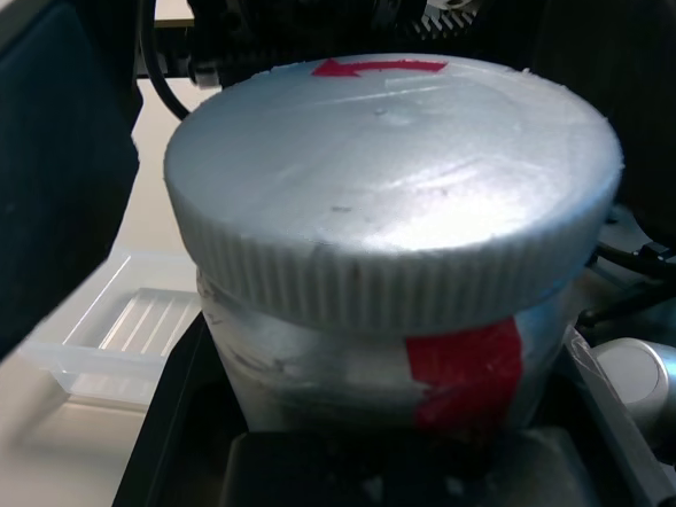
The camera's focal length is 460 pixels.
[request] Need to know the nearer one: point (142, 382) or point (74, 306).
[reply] That would be point (142, 382).
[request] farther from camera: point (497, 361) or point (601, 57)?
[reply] Farther: point (601, 57)
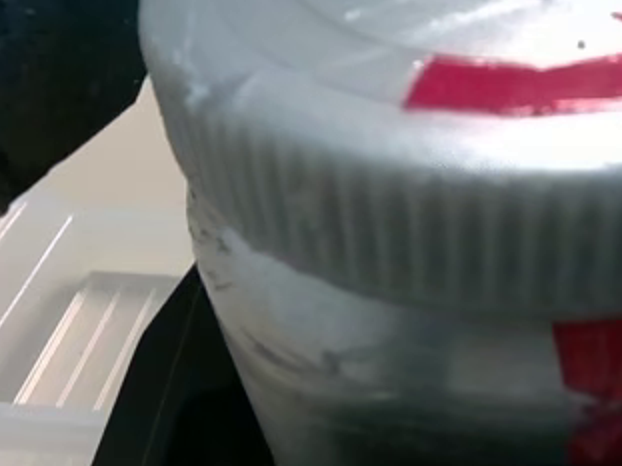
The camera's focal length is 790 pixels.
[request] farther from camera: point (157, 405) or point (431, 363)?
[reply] Farther: point (157, 405)
